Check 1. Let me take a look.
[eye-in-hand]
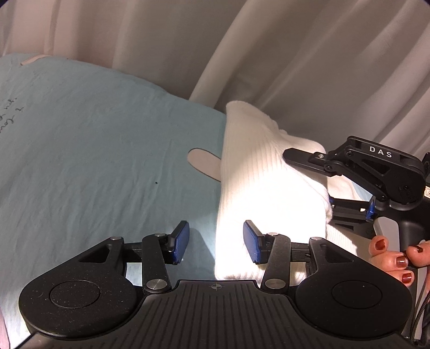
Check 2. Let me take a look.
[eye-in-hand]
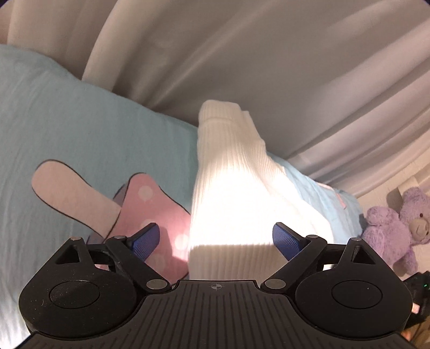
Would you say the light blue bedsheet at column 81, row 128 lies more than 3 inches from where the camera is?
Yes.

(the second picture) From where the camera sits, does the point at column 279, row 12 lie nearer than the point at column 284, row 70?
Yes.

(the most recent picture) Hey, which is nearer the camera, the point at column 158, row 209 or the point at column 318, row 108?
The point at column 158, row 209.

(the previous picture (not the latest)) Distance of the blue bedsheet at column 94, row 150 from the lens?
Roughly 6.9 inches.

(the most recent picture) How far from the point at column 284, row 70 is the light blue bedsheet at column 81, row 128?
Roughly 12.1 inches.

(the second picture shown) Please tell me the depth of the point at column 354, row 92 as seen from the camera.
Roughly 12.3 inches.

